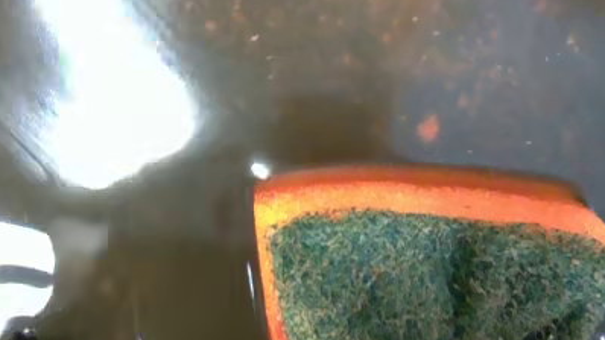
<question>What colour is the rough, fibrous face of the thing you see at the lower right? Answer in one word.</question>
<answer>Green</answer>
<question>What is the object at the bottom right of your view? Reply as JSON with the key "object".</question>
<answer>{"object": "sponge"}</answer>
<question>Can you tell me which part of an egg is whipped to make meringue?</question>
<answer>The egg white</answer>
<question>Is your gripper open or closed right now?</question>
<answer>I can't tell, because my gripper's fingers aren't clearly visible in this view.</answer>
<question>Camera distance of the sponge @ (440, 314)? Tell me briefly.</question>
<answer>Approximately 3.3 inches.</answer>
